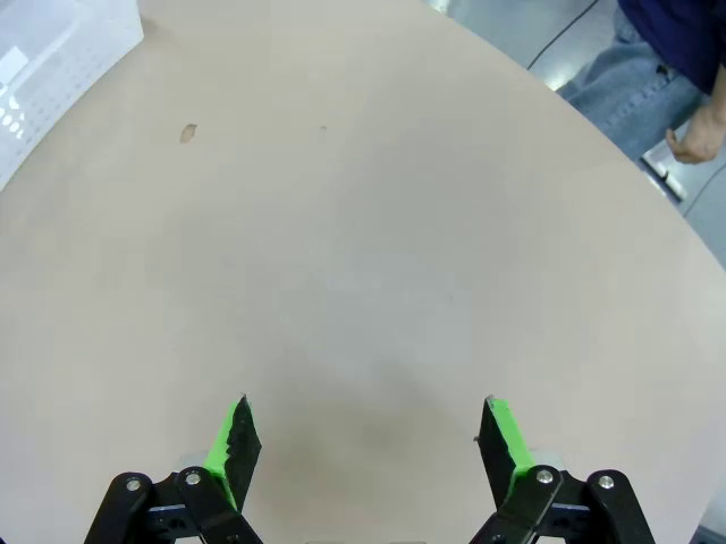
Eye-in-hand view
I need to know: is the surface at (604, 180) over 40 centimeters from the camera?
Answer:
no
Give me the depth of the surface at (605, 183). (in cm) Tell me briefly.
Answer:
Estimated at 30.6 centimeters.
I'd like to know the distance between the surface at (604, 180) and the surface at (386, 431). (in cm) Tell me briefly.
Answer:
Roughly 27.0 centimeters in a straight line.
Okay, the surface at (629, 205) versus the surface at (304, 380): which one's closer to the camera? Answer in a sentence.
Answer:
That's the surface at (304, 380).
